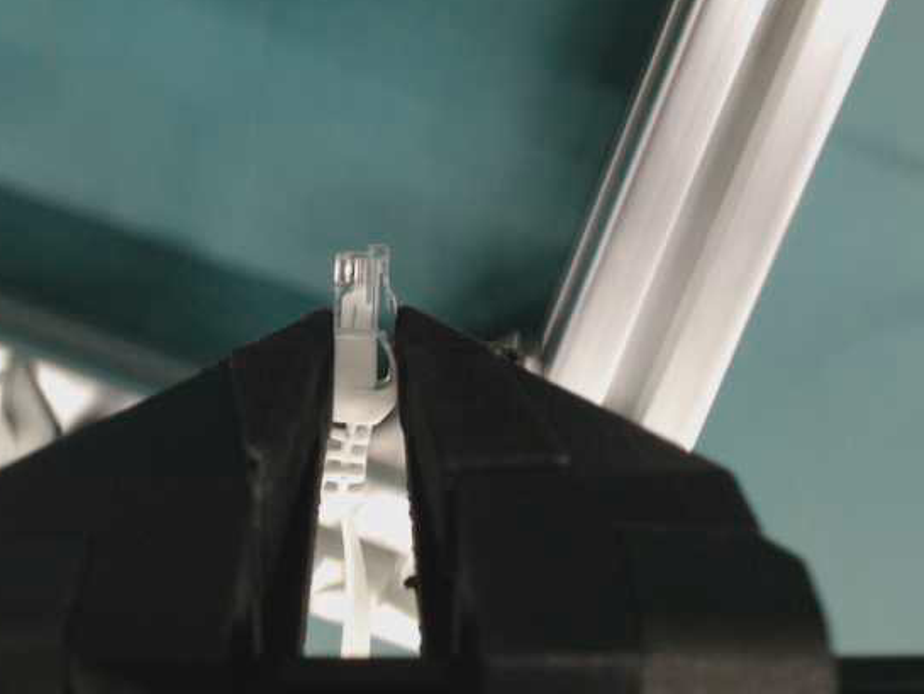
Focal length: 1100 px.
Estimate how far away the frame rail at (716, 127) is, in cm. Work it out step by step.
Actual size ≈ 3.0 cm
Edges: (652, 100), (812, 169)
Size in the image = √((812 - 652)² + (169 - 100)²) = 174 px
Distance from the camera = focal length · actual size / size in the image = 1100 · 3.0 / 174 = 19.0 cm
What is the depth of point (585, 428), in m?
0.099
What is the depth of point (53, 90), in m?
0.229
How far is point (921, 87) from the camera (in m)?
0.214
